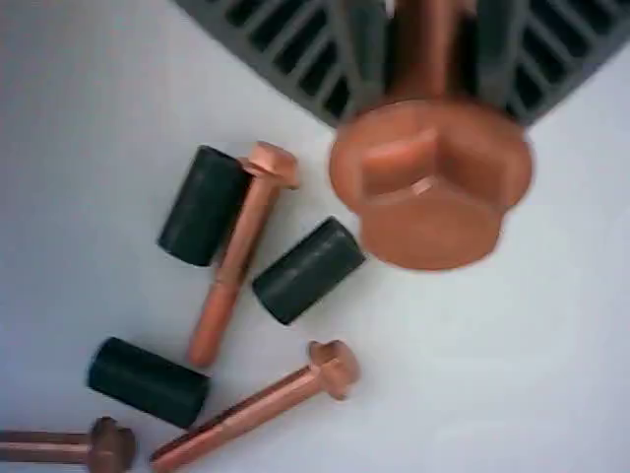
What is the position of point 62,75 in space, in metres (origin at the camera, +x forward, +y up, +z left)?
(0.255, 0.092, 0.144)

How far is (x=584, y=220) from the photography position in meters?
0.244

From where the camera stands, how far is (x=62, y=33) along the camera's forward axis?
255 millimetres

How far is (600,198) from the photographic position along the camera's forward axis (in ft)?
0.798

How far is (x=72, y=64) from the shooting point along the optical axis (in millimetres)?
255

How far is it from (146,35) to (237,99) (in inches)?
2.51

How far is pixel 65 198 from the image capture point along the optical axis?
25.3cm

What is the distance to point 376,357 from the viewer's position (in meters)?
0.244

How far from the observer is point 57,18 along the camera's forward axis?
0.839 feet

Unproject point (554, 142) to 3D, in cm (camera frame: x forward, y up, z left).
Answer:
(24.4, 5.1, -13.1)

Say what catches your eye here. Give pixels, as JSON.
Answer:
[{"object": "copper bolt", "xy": [430, 188]}]

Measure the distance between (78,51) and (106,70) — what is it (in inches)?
0.78

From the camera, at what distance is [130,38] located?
255 millimetres

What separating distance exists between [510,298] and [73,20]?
0.292 metres

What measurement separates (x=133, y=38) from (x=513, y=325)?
266 mm
